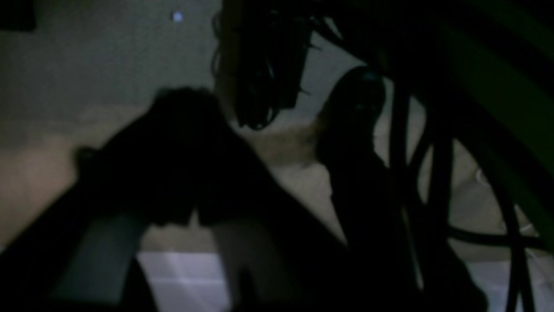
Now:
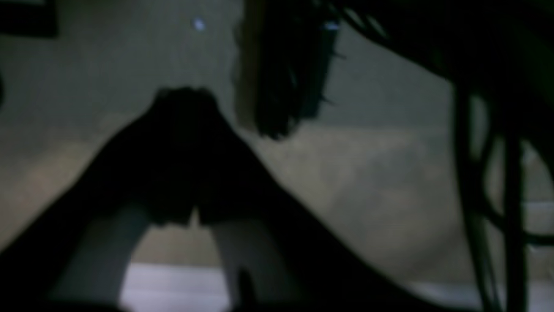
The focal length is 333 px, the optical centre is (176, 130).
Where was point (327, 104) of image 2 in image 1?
[305, 95]
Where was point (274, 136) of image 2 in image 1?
[254, 127]
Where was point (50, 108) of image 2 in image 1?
[30, 101]
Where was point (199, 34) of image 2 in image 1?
[178, 26]
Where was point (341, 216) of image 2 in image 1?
[319, 202]
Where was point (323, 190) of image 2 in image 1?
[302, 178]
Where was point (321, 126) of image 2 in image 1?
[298, 117]
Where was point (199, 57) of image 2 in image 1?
[178, 49]
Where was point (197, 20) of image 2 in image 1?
[176, 12]
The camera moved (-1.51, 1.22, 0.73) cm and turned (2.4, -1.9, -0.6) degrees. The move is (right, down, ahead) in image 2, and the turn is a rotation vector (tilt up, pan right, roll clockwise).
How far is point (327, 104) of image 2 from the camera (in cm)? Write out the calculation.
Same point in image 1: (305, 95)
Lens distortion: small
With the camera's turn undone = (305, 95) rotated by (-2.4, 1.9, 0.6) degrees = (318, 110)
Shift in x = 318 - 327 = -9 px, too small to triangulate
Depth by eye ≈ 64.9 cm
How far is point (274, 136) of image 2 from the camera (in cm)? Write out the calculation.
Same point in image 1: (254, 127)
Lens distortion: small
With the camera's turn undone = (254, 127) rotated by (-2.4, 1.9, 0.6) degrees = (266, 142)
Shift in x = 266 - 274 = -8 px, too small to triangulate
Depth by eye ≈ 62.2 cm
